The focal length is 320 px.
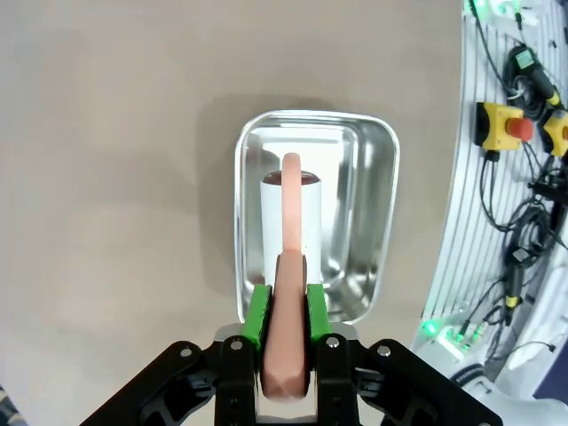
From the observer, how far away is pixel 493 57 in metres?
0.450

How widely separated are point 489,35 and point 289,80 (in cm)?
46.3

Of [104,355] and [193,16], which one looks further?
[104,355]

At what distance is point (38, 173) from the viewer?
226 mm

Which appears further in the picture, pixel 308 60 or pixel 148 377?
pixel 308 60

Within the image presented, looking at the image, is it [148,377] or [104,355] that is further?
[104,355]

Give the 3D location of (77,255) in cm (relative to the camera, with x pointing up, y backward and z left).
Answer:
(-3.5, -25.9, 19.3)

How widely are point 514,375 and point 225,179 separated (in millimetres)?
1143

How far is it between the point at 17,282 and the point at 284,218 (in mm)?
293

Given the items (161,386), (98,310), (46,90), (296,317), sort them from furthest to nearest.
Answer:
1. (98,310)
2. (46,90)
3. (296,317)
4. (161,386)

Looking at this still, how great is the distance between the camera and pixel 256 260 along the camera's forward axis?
0.978ft

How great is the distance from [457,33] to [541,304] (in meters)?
0.802

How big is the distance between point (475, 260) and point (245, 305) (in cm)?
54.3

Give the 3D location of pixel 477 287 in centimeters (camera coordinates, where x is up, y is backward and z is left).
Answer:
(-15.8, -62.3, -43.7)

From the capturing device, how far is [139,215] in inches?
10.37

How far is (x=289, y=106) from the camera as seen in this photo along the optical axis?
0.868 feet

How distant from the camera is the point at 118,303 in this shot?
285 millimetres

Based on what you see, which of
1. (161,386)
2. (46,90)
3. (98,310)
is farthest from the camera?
(98,310)

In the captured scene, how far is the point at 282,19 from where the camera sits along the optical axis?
0.237 metres

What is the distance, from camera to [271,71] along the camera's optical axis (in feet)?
0.823

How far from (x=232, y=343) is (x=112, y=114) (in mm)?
219

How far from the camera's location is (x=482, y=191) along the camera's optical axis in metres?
0.532

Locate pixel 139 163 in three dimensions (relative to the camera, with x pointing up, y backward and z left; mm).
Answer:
(45, -250, 121)
